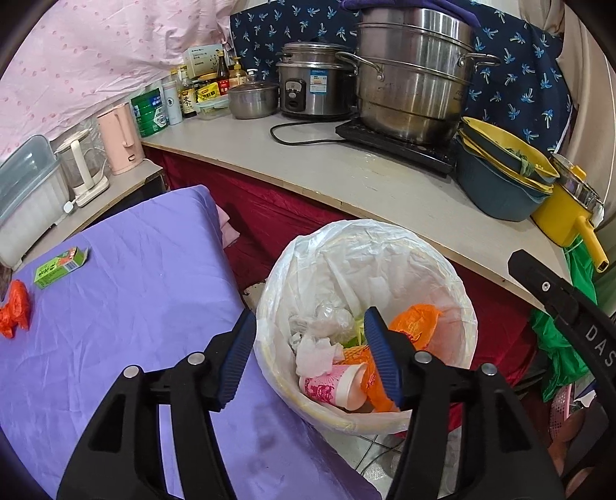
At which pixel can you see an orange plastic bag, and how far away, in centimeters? column 414, row 325, 27 cm
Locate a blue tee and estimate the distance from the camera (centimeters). No blue tee in view, so I can't say.
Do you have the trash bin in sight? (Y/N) Y
